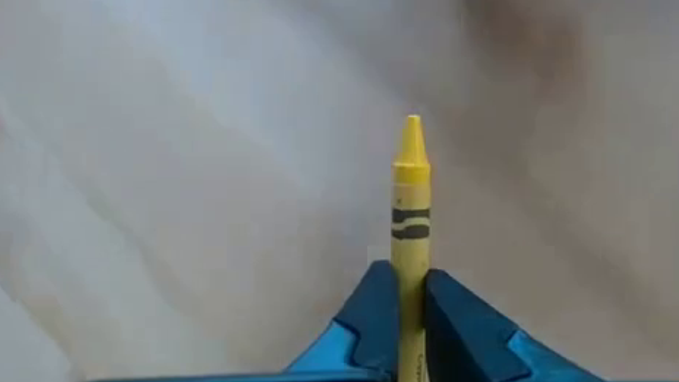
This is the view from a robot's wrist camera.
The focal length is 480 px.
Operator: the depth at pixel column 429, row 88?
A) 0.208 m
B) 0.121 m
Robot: B) 0.121 m
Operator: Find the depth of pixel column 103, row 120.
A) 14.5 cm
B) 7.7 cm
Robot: A) 14.5 cm
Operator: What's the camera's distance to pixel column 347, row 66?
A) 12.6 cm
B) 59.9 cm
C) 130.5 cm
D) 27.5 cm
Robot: A) 12.6 cm
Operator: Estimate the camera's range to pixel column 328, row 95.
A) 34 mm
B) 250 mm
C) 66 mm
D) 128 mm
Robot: D) 128 mm
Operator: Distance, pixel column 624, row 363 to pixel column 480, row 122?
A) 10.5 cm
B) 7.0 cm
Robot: B) 7.0 cm
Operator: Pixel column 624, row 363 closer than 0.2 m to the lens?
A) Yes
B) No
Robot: A) Yes
